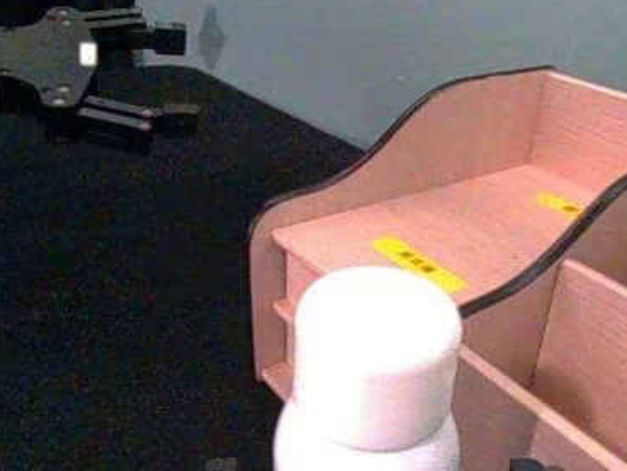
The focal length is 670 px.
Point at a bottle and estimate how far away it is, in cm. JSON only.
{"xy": [367, 444], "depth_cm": 13.8}
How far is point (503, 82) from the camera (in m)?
0.346
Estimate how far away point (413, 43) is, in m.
0.550
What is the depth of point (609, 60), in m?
0.420
